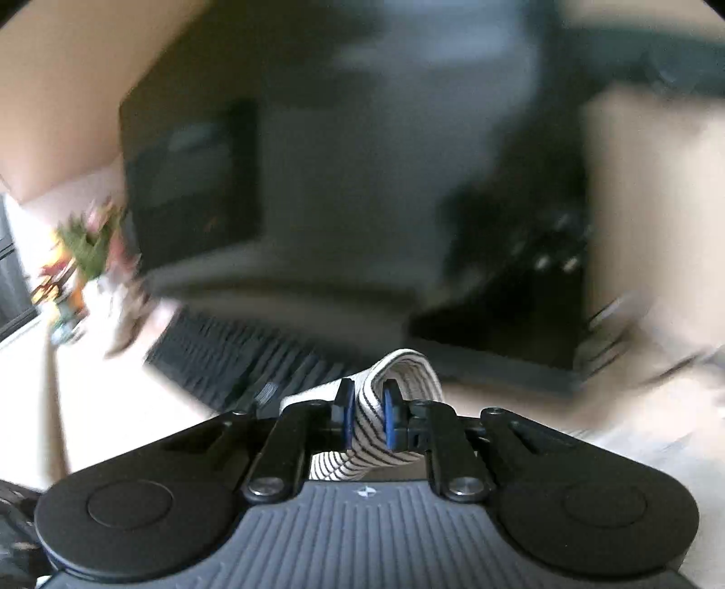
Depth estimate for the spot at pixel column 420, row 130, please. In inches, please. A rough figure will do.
6 inches.
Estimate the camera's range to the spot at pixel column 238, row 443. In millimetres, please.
73 millimetres.
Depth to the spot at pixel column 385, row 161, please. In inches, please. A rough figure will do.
7 inches.
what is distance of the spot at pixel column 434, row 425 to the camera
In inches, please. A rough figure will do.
3 inches.
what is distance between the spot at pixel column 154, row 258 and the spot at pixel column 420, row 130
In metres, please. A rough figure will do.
0.45 metres.
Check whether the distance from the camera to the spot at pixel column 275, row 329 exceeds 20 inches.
Nope.
